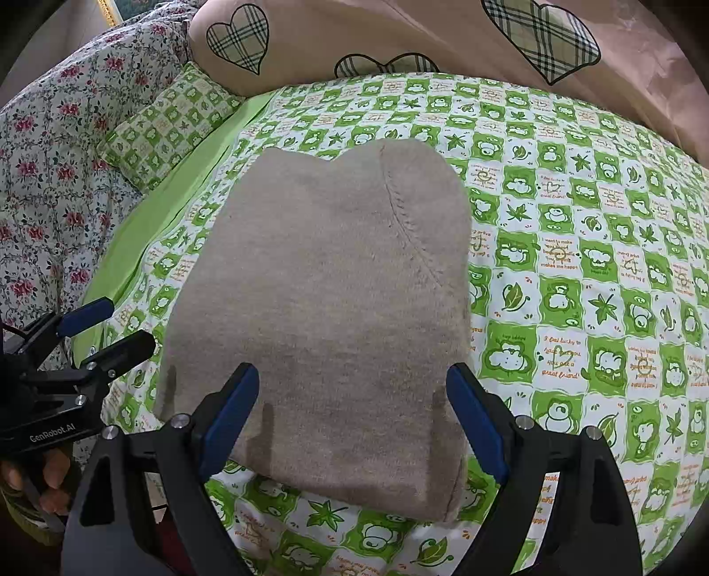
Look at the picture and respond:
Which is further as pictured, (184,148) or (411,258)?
(184,148)

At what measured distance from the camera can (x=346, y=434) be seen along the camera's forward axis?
13.4 cm

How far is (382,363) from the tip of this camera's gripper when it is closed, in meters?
0.018

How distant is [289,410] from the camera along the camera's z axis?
143 mm

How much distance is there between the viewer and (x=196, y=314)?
16.5 centimetres

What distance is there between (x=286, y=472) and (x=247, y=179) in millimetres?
250

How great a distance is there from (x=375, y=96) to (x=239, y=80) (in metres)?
0.388

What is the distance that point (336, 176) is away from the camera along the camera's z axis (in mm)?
216

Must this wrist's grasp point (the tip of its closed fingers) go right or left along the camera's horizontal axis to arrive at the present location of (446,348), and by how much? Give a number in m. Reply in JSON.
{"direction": "right", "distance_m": 0.048}

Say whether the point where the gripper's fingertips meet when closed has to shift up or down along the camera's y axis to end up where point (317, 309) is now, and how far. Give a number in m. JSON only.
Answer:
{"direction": "up", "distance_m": 0.028}

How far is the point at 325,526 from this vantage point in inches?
5.25

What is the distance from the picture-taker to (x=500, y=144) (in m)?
0.256

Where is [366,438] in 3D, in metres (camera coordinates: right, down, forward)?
(0.007, 0.078, 0.132)

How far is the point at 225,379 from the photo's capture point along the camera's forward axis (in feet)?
0.502

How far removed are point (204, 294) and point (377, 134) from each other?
0.932 feet

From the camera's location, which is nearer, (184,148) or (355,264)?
(355,264)

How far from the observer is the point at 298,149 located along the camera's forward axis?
349mm

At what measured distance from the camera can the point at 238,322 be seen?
0.160m

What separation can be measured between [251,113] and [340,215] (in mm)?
481

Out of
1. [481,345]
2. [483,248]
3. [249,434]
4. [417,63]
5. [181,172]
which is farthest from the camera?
[181,172]

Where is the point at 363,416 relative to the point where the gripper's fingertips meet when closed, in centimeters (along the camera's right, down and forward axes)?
(0.4, 2.9, 0.5)

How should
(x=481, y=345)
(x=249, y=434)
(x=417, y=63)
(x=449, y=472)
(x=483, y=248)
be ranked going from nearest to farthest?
(x=449, y=472) → (x=249, y=434) → (x=481, y=345) → (x=483, y=248) → (x=417, y=63)

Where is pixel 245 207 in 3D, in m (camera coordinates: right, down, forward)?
(-0.092, -0.074, 0.212)

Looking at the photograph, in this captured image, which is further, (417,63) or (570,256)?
(417,63)

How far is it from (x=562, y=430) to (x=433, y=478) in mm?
88

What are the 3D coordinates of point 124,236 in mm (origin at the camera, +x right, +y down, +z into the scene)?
(-459, -115, 394)

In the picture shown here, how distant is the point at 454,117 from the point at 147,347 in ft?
1.508
